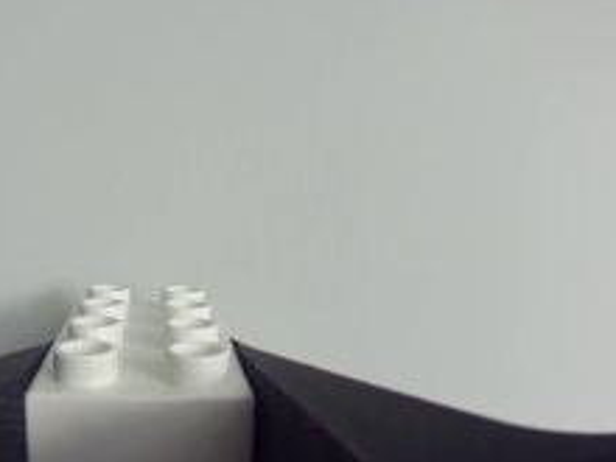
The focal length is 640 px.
Input: What's the distance from my viewpoint to point (107, 345)? Report lengths in inches. No need to be exact. Leave out the unit.
Output: 4
Input: What's the distance from my viewpoint to point (404, 166)? Report lengths in inches. No need to be exact. Leave out the unit.
Output: 9
Input: What's the distance from my viewpoint to point (88, 382)? Report lengths in inches. No need to be exact. Leave out the unit.
Output: 3
Input: What's the distance from my viewpoint to point (404, 113)? Report lengths in inches. No need to be exact. Leave out the unit.
Output: 10
